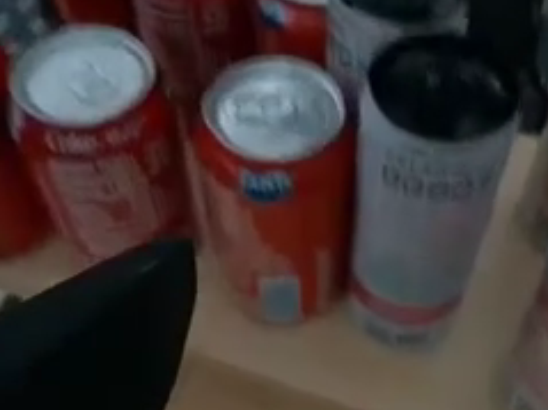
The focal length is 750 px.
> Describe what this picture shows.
A blurry close-up shows several red cans and a tall whitish can standing on a light wood-coloured surface, with a dark gripper finger at the lower left.
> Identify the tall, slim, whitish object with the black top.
It is a tall, slim can, probably of a drink.
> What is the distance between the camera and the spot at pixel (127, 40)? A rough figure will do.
approximately 323 millimetres
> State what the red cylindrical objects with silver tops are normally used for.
Holding drinks
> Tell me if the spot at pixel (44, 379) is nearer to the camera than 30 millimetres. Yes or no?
no
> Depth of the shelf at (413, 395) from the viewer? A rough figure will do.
approximately 349 millimetres
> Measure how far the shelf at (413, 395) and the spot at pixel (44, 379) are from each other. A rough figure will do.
approximately 297 millimetres
